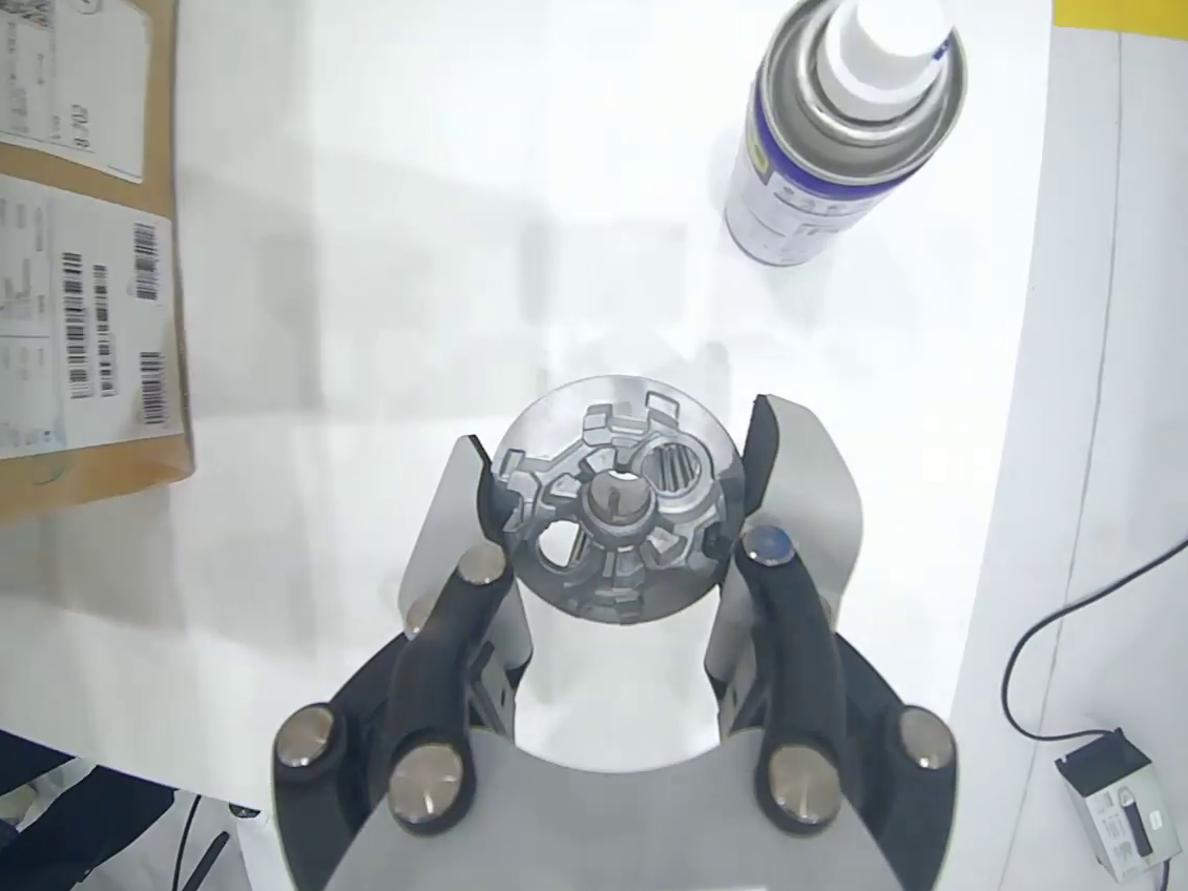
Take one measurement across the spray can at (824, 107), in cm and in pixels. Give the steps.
Actual span ≈ 4.3 cm
Edge pixels: (769, 43), (895, 188)
Span in pixels = sqrt((895 - 769)^2 + (188 - 43)^2) = 192 px
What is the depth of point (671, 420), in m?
0.11
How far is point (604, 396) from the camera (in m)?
0.11
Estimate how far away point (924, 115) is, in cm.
10.1
